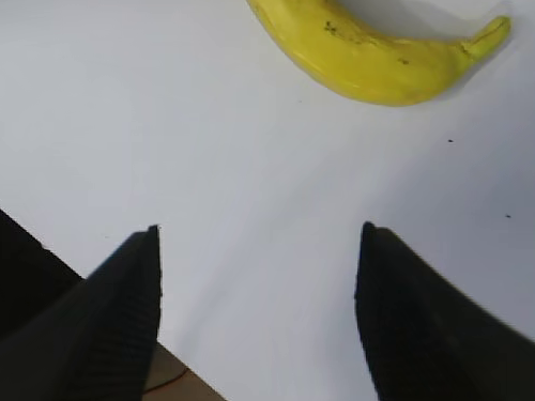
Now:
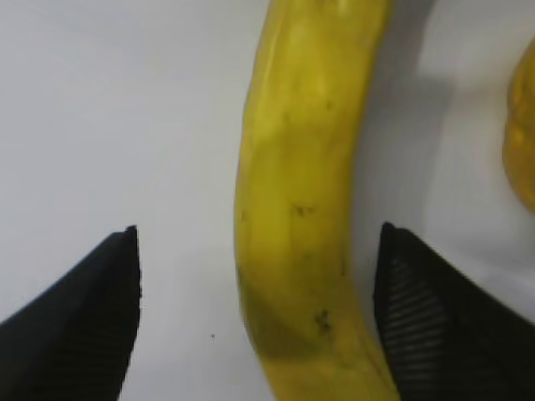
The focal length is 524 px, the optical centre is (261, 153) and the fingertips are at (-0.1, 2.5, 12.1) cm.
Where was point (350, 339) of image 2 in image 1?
[353, 29]
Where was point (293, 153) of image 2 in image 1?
out of view
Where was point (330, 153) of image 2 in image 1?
out of view
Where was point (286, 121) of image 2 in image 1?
out of view
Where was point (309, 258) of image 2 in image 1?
[300, 1]
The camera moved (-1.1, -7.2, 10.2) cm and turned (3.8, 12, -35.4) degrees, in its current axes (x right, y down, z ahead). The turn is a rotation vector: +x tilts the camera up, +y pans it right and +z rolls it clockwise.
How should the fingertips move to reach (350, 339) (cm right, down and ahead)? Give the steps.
Match in image 1: (353, 29)
Lens distortion: small
With the camera's turn undone = (353, 29) rotated by (-3.8, -12, 35.4) degrees = (291, 107)
Shift in y = 107 - 339 = -232 px
Pixels from centre = 107 - 153 = -46 px
Depth = (focal length * move down - pixels from centre * move ahead) / shift = (524 * (-7.2) - (-46) * 10.2) / (-232) = (-3772.8 - (-469.2)) / (-232) = -3303.6 / (-232) = 14.2 cm
Right of the camera = (x - centre x) * depth / focal length = (350 - 261) * 14.2 / 524 = 2.4 cm
Down from the camera = (y - centre y) * depth / focal length = (339 - 153) * 14.2 / 524 = 5.0 cm
Offset = (right, down, depth) - fingertips = (2.4, 5.0, 14.2) - (-0.1, 2.5, 12.1) = (2.5, 2.5, 2.1) cm
Between the fingers? no
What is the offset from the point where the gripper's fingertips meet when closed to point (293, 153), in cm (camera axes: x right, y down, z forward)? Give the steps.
Match in image 1: out of view, so can't triangulate
Depth ~ 13.5 cm
Right of the camera = (x - centre x) * depth / focal length = (293 - 261) * 13.5 / 524 = 0.8 cm
Down from the camera = (y - centre y) * depth / focal length = (153 - 153) * 13.5 / 524 = 0.0 cm
Offset = (right, down, depth) - fingertips = (0.8, 0.0, 13.5) - (-0.1, 2.5, 12.1) = (0.9, -2.5, 1.4) cm
Between the fingers? no
